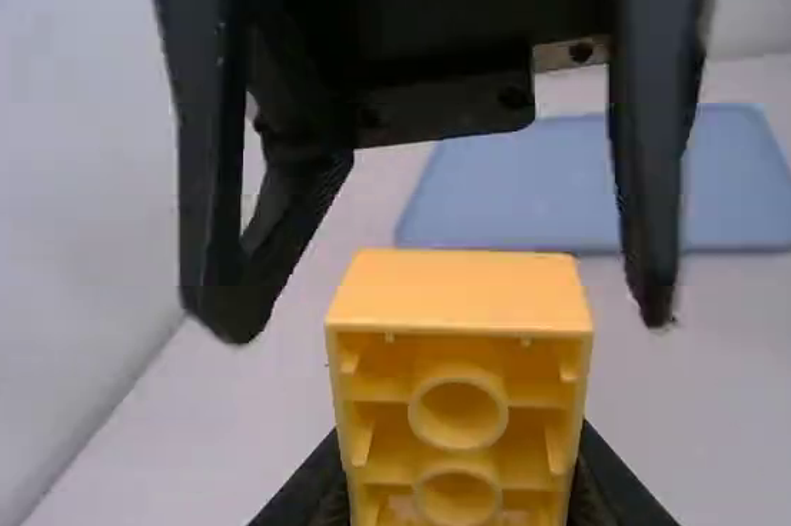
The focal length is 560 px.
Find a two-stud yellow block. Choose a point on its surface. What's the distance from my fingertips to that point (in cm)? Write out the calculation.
Where the fingertips would meet: at (458, 448), depth ≈ 9.5 cm
Two-stud yellow block: at (461, 290), depth ≈ 7.5 cm
Forward = object depth - fingertip depth = 7.5 - 9.5 = -2.0 cm
Right of the fingertips ≈ 0.0 cm
Down from the fingertips ≈ -2.8 cm
Distance = √(forward² + right² + down²) = √((-2.0)² + 0.0² + (-2.8)²) = 3.4 cm
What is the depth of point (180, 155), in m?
0.088
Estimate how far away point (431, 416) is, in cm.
7.5
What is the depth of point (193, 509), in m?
0.375
